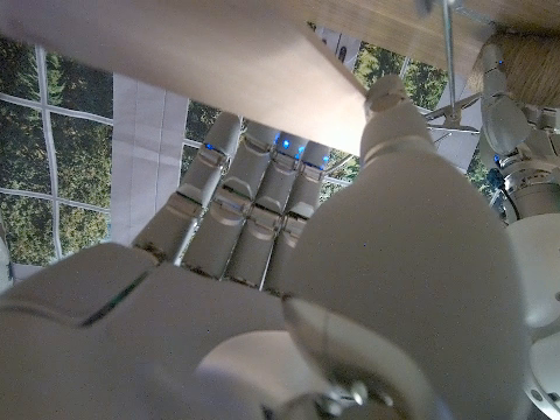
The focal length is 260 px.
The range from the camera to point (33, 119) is 21 inches.
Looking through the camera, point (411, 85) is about 24 inches away.
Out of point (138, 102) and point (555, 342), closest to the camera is point (555, 342).
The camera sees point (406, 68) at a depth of 24 inches.
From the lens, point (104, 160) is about 23 inches away.
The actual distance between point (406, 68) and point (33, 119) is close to 32 inches.
